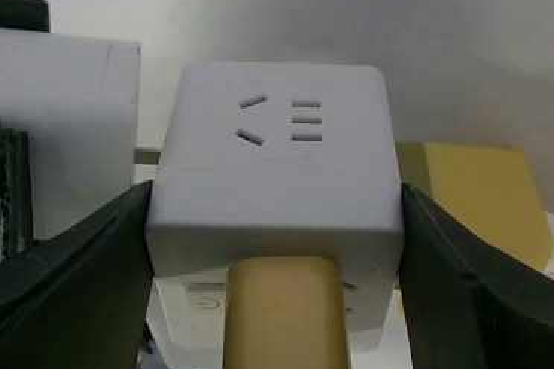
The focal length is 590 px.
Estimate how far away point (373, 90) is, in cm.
15.8
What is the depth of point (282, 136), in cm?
14.2
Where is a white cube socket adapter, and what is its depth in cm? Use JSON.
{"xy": [280, 165], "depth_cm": 13.6}
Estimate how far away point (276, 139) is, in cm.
14.2
